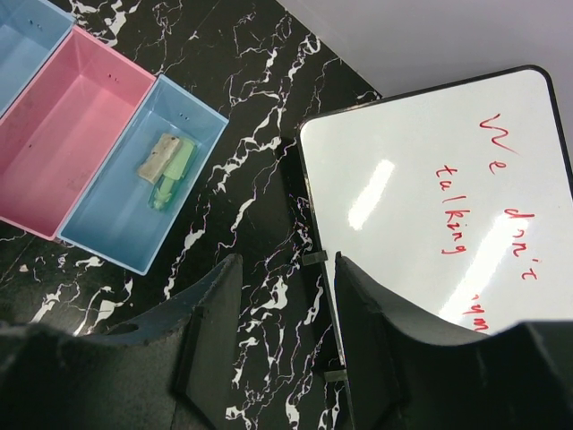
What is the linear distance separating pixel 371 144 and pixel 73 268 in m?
0.35

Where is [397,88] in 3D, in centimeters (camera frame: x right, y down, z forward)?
(16.4, -19.9, 53.2)

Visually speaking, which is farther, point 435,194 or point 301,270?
point 301,270

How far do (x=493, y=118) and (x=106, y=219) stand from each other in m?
0.44

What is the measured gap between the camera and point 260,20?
0.47 meters

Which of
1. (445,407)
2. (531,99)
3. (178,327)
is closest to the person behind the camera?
(445,407)

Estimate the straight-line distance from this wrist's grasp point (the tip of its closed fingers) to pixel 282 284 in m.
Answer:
0.29

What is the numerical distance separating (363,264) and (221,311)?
0.34 meters

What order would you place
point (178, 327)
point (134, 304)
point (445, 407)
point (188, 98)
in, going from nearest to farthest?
point (445, 407), point (178, 327), point (188, 98), point (134, 304)

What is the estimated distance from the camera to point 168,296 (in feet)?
1.22

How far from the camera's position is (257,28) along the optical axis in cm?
46.4

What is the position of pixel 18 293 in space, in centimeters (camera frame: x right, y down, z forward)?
(-24.4, 6.7, 31.1)

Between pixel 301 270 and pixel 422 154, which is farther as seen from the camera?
pixel 301 270

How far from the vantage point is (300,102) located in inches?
18.91

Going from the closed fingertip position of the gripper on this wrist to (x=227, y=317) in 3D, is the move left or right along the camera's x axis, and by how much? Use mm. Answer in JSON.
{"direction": "left", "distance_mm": 19}

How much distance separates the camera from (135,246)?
1.174 feet

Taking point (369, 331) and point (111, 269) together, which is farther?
point (111, 269)

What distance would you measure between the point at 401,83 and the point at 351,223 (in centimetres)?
24.6

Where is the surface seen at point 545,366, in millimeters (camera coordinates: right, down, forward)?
(23, 13, 32)

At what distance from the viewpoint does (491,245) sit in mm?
405

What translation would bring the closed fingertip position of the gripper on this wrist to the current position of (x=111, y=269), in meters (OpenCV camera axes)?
(-0.177, 0.031, 0.200)

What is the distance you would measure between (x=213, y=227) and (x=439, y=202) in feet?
0.87

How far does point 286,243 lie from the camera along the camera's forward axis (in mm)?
444

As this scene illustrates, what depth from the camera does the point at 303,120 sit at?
436 mm

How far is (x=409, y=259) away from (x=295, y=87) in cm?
27.3

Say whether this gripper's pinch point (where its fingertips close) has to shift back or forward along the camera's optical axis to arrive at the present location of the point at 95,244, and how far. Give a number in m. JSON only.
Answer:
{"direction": "forward", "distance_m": 0.192}

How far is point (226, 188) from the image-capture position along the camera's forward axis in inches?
16.37
